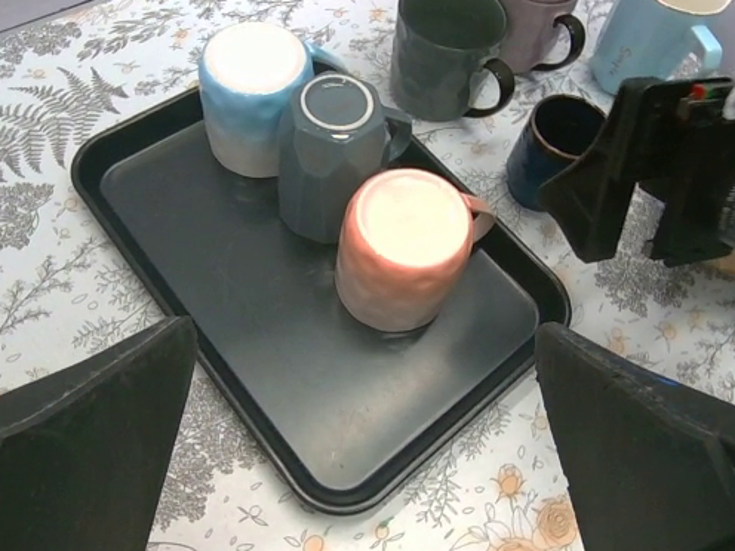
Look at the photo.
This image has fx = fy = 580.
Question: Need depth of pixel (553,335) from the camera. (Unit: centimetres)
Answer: Estimated at 13.9 cm.

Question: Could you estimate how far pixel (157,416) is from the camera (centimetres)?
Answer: I'd estimate 12.7 cm.

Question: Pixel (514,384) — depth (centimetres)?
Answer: Pixel (514,384) sits about 41.4 cm away.

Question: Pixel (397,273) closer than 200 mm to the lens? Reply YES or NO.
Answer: NO

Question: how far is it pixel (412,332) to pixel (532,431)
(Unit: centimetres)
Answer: Approximately 10.7 cm.

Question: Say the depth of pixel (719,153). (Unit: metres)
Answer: Maybe 0.279 m.

